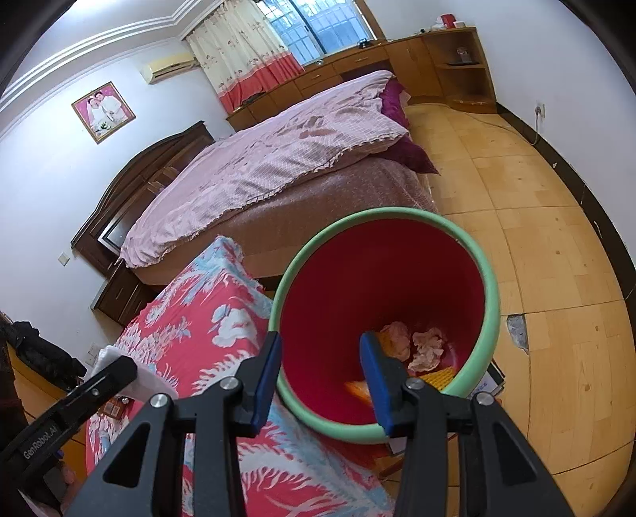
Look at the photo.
**Question:** the depth at the spot at pixel (323, 103)? In mm, please. Roughly is fine.
**Answer:** 1183mm from the camera.

**Question:** how far the spot at pixel (267, 399) from the spot at pixel (270, 154)
In mm, please. Roughly is fine.
**Answer:** About 856mm apart.

**Question:** The spot at pixel (146, 208) is how far from the camera? In mm, please. Roughly is fine.
**Answer:** Its depth is about 1752mm.

**Question:** Out of the spot at pixel (208, 152) and the spot at pixel (270, 154), which is closer in?
**Answer:** The spot at pixel (270, 154).

**Question:** From the camera, how far is the spot at pixel (111, 317)? In mm, please. Roughly is fine.
**Answer:** 1292mm, roughly.

**Question:** Find the depth of the spot at pixel (474, 297). In mm, please. Roughly is fine.
**Answer:** It's about 219mm away.

**Question:** From the camera, how far is the spot at pixel (267, 399)? In mm, please. Roughly is fine.
**Answer:** Close to 84mm.

**Question:** Find the real distance, not the image one, between the spot at pixel (208, 152) and the spot at pixel (111, 317). In mm, please. Roughly is fine.
**Answer:** Roughly 1800mm in a straight line.

